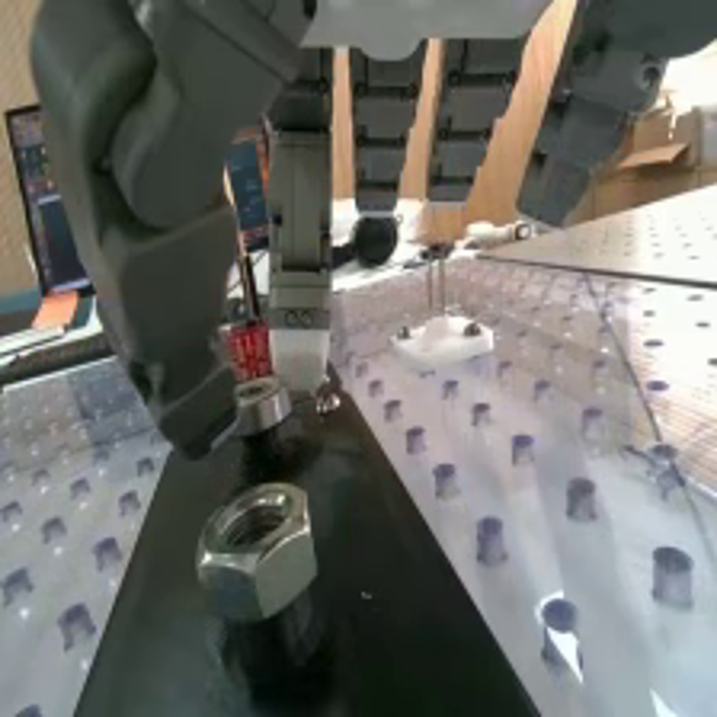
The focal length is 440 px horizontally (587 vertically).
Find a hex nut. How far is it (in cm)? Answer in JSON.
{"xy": [257, 552], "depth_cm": 6.8}
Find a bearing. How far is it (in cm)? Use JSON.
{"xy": [267, 408], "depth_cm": 13.4}
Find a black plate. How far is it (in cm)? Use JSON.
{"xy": [369, 641], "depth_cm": 7.3}
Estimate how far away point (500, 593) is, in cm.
8.7
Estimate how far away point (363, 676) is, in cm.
6.8
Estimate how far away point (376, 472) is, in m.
0.12
